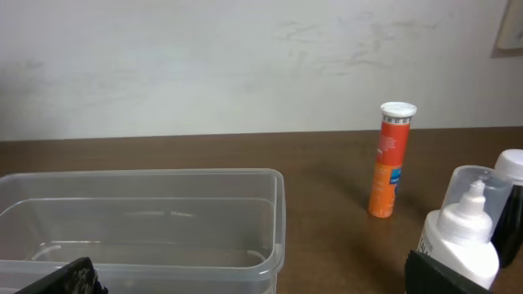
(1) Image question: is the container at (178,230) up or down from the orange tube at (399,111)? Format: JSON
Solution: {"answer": "down"}
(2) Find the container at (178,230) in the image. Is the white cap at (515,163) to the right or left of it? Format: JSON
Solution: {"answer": "right"}
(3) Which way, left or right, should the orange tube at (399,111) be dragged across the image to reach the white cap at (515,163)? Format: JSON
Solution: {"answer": "right"}
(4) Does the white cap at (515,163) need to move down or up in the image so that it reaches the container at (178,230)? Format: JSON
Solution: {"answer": "down"}
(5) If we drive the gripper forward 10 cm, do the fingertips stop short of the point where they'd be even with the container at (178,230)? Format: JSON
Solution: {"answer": true}
